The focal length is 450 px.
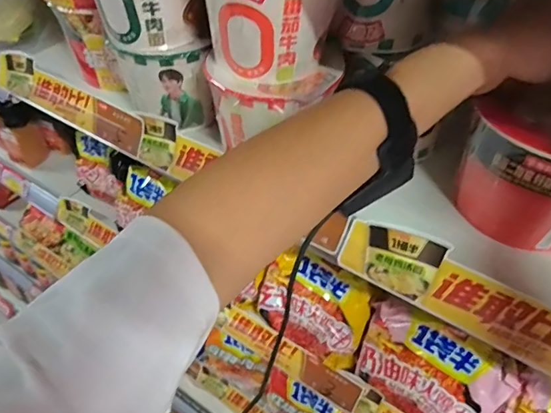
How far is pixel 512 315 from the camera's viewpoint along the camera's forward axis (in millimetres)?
377

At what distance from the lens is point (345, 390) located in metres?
0.60

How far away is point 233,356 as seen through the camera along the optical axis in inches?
32.08

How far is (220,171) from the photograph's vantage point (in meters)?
0.27

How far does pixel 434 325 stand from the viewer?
20.38 inches

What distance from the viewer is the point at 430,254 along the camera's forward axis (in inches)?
15.69

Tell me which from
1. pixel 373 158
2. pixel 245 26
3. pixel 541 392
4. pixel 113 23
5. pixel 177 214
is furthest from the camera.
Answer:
pixel 541 392

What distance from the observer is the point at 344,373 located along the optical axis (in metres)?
0.59

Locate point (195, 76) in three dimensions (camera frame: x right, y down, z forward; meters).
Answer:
(-0.085, -0.137, 0.474)

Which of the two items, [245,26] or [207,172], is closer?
[207,172]

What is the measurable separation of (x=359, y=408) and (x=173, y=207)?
0.46 metres

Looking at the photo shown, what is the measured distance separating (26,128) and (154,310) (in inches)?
31.06

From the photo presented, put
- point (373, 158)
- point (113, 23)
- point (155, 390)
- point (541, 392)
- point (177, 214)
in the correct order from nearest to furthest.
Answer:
point (155, 390), point (177, 214), point (373, 158), point (113, 23), point (541, 392)

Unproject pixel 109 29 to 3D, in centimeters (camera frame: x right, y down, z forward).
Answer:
(-16.8, -17.8, 44.7)

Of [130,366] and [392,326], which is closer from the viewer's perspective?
[130,366]

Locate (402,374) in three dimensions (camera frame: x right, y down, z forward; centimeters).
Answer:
(15.0, 20.0, 54.0)

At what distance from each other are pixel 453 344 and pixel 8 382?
0.46 meters

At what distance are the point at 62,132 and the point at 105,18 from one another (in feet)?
1.71

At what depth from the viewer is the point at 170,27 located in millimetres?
435

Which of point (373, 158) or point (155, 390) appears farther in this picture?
point (373, 158)

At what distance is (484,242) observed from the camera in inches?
16.85

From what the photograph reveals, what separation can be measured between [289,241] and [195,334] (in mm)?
88

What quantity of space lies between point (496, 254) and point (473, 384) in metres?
0.17
